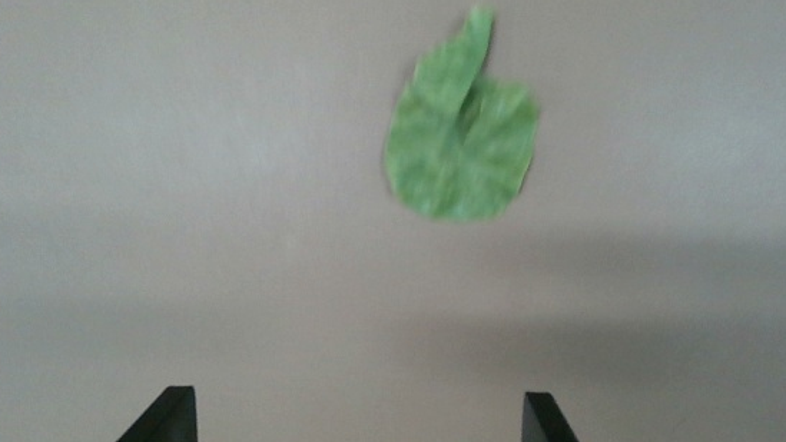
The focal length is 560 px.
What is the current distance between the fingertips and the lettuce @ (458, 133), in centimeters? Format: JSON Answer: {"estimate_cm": 26.4}
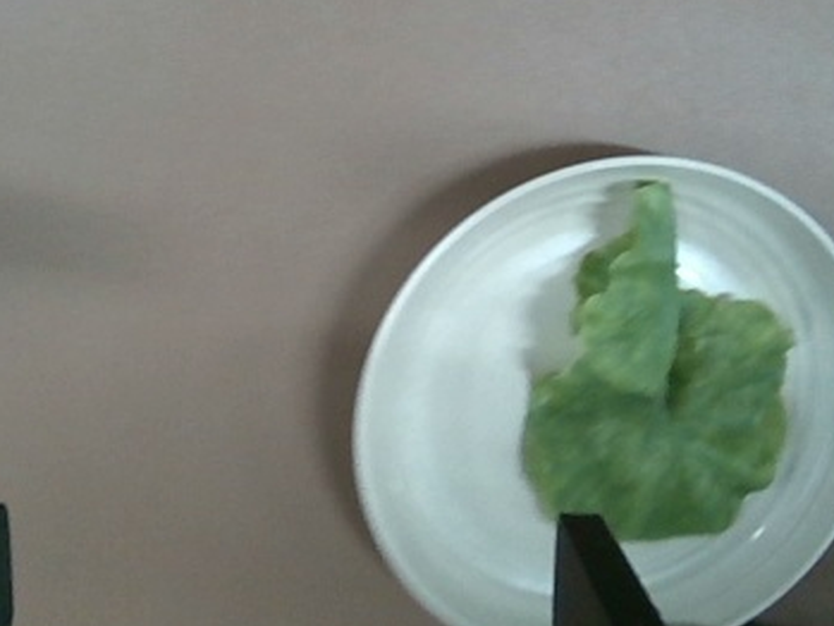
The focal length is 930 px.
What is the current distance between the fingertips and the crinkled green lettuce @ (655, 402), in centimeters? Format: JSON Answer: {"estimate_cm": 22.2}
